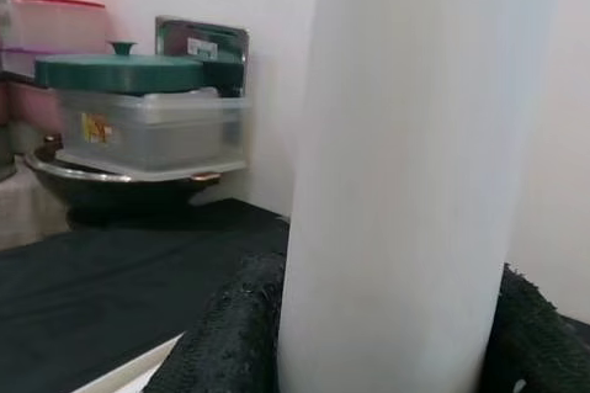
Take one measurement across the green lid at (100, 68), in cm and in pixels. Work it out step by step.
Physical size ≈ 25.3 cm
Edge pixels: (36, 68), (202, 68)
Size in pixels = 202 - 36 = 166 px
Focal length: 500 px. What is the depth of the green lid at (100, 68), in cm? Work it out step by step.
Depth = focal length · physical size / size in pixels = 500 · 25.3 / 166 = 76.2 cm
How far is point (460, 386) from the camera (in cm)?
6.8
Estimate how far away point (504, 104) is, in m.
0.061
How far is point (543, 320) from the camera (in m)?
0.068
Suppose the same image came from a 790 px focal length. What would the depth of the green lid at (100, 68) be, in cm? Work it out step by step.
Depth = focal length · physical size / size in pixels = 790 · 25.3 / 166 = 120.4 cm
